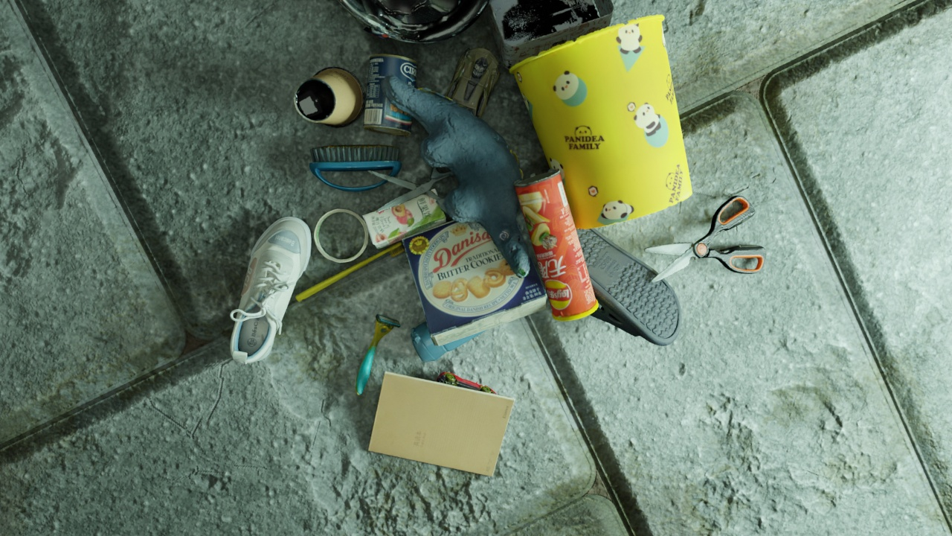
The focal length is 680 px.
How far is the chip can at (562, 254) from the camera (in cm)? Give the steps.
Opposite edges: (536, 176), (578, 319)
Physical size parallel to the image plane ≈ 21.7 cm
Size in pixels = √((578 - 536)² + (319 - 176)²) = 149 px
Distance from the camera = focal length · physical size / size in pixels = 680 · 21.7 / 149 = 99.0 cm
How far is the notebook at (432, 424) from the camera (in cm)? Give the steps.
Opposite edges: (376, 410), (504, 437)
Physical size parallel to the image plane ≈ 21.1 cm
Size in pixels = √((504 - 376)² + (437 - 410)²) = 131 px
Distance from the camera = focal length · physical size / size in pixels = 680 · 21.1 / 131 = 109.5 cm
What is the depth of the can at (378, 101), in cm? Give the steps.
Opposite edges: (393, 55), (386, 133)
Physical size parallel to the image plane ≈ 12.1 cm
Size in pixels = √((393 - 386)² + (133 - 55)²) = 78 px
Distance from the camera = focal length · physical size / size in pixels = 680 · 12.1 / 78 = 105.5 cm
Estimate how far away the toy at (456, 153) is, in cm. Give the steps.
Opposite edges: (430, 91), (523, 277)
Physical size parallel to the image plane ≈ 31.1 cm
Size in pixels = √((523 - 430)² + (277 - 91)²) = 208 px
Distance from the camera = focal length · physical size / size in pixels = 680 · 31.1 / 208 = 101.7 cm
